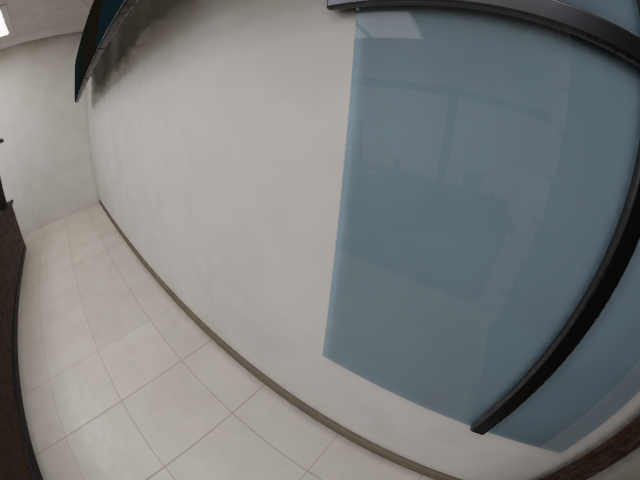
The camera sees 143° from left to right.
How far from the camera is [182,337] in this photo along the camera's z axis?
149.5 cm

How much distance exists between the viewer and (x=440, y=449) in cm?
69.3

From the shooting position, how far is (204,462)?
810 mm

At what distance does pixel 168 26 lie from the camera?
0.73 metres

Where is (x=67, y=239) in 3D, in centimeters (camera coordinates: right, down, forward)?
(-358.8, -0.7, 237.5)

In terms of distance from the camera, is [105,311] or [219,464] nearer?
[219,464]

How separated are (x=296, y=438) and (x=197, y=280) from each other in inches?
39.24

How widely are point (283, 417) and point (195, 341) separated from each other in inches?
30.93

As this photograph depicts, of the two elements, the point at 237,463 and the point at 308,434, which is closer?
the point at 237,463

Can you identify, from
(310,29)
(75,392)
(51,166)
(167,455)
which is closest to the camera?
(310,29)

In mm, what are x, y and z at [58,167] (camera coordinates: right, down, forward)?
(-4481, -1242, 2608)

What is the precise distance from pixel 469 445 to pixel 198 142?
1511 mm

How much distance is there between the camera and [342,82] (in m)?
0.47

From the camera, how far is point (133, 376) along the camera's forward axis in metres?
1.13

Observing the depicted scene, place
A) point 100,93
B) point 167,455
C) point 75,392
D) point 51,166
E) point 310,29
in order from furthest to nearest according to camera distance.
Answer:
point 51,166 > point 100,93 > point 75,392 > point 167,455 > point 310,29

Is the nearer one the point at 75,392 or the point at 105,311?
the point at 75,392

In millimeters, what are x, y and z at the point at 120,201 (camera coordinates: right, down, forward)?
(-2088, -403, 2093)

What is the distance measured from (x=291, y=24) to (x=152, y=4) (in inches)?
46.51

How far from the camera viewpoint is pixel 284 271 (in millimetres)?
797

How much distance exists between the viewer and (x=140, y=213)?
165.3 centimetres

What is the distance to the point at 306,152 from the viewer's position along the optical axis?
58.5cm

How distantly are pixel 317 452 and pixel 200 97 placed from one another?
161.1cm

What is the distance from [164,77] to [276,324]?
1208 millimetres
